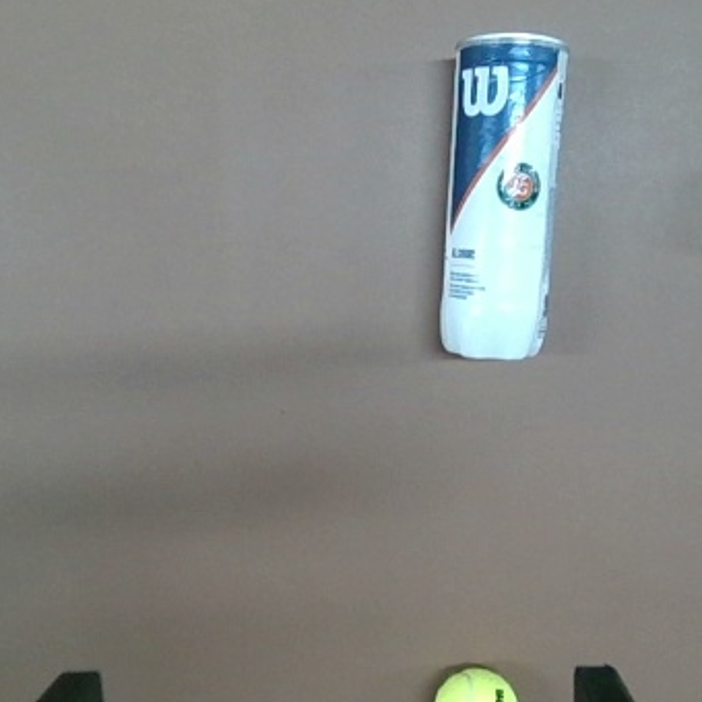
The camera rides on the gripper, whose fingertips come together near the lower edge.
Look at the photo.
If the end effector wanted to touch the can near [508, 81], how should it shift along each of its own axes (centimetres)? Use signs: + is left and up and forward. [-8.8, 21.5, 37.2]
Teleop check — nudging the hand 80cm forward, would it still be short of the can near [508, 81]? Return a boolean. False
